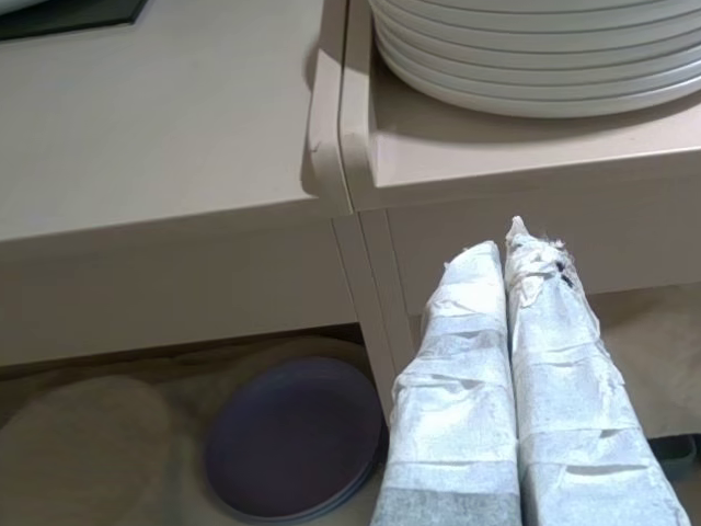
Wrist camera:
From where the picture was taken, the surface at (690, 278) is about 0.38 m away.
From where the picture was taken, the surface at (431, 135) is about 0.38 m away.
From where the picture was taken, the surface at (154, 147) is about 0.42 m away.
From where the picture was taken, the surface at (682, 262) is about 0.38 m away.
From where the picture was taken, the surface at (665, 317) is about 0.56 m away.
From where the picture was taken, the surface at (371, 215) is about 0.36 m away.
